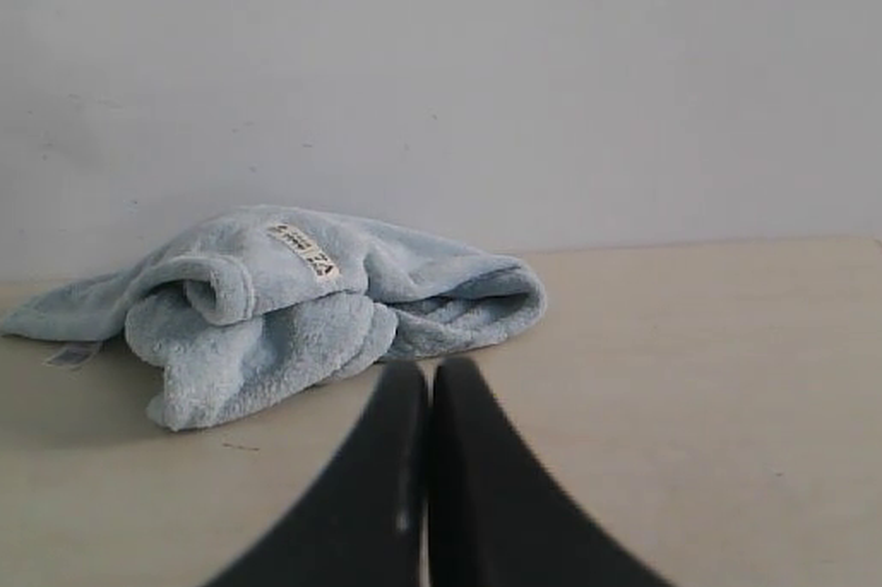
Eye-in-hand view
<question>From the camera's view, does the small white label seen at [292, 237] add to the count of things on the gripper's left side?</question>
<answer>yes</answer>
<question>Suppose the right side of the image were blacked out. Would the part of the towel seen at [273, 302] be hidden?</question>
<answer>no</answer>
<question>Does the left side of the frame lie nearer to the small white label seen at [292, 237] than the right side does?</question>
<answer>yes</answer>
